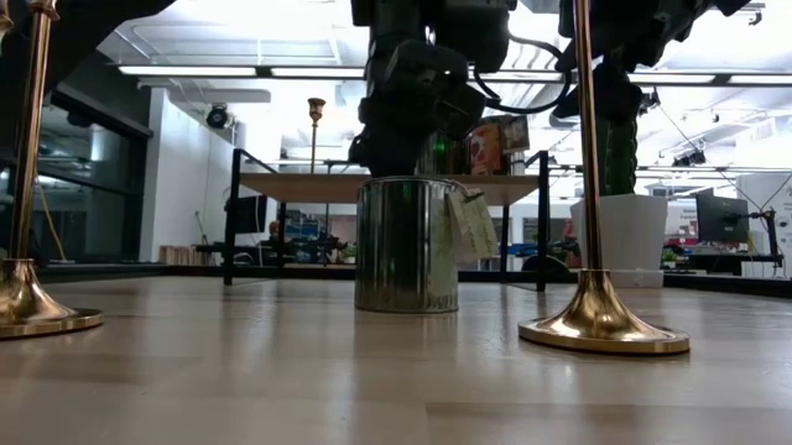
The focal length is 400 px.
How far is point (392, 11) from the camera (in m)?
0.371
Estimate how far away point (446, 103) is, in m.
0.362
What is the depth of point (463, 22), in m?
0.370
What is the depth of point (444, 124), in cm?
39.1
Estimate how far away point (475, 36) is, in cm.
37.4
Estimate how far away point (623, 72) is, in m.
0.406
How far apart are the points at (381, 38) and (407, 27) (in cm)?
2.6
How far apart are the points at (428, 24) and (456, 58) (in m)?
0.148
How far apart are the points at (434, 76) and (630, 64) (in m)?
0.228
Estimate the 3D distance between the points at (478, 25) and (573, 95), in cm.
11.7
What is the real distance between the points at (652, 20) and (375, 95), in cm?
25.1
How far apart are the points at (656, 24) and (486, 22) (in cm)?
14.5
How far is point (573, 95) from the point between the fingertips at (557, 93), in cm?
4.0
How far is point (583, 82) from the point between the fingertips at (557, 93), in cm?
6.0
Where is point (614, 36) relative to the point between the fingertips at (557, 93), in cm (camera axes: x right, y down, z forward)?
3.0, -3.3, -4.0
